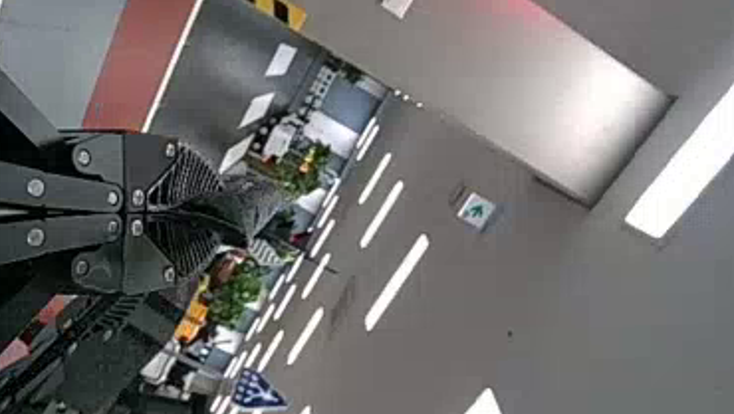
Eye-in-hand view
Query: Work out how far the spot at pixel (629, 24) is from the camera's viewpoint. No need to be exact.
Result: Estimated at 308cm.
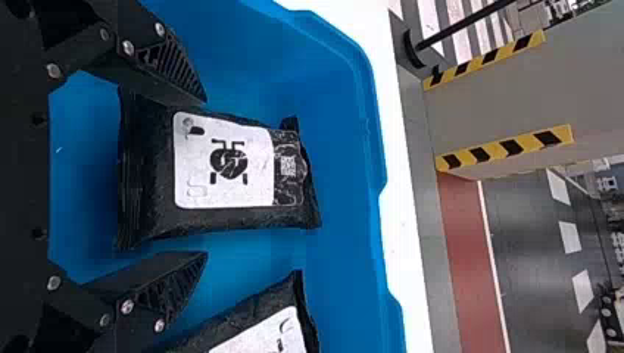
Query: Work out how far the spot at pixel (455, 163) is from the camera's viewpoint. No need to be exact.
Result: Estimated at 221cm.
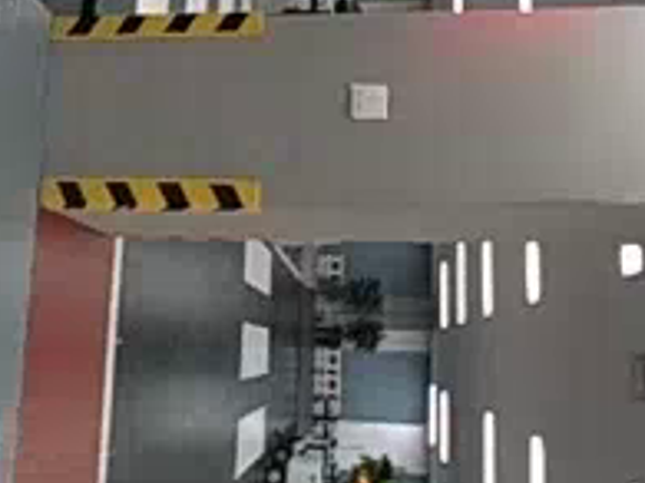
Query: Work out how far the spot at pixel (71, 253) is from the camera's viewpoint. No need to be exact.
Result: Estimated at 291cm.
